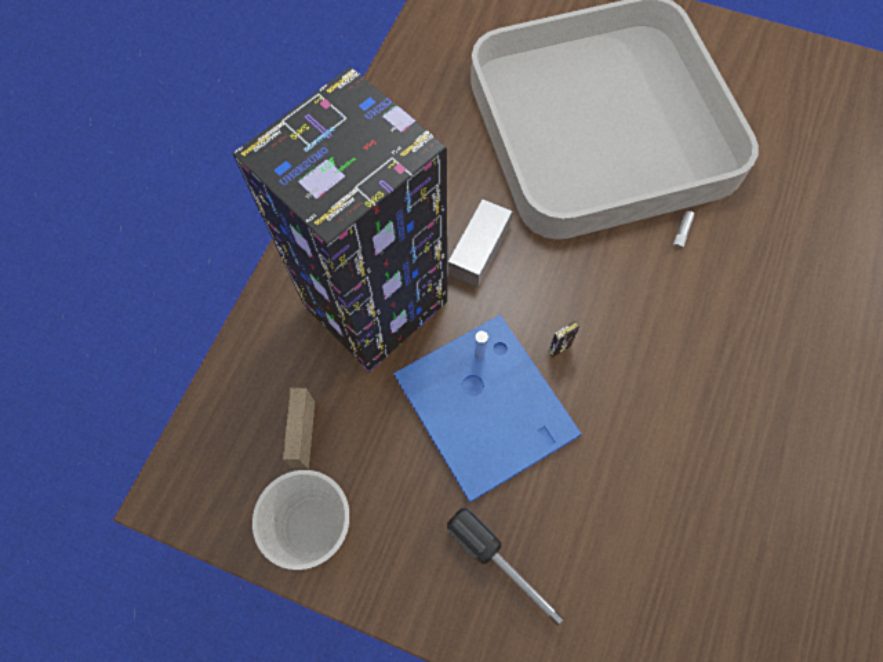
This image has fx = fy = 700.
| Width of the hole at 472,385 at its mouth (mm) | 22 mm |
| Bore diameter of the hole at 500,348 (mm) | 14 mm |
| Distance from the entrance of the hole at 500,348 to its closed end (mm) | 6 mm |
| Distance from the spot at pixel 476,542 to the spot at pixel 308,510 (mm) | 159 mm |
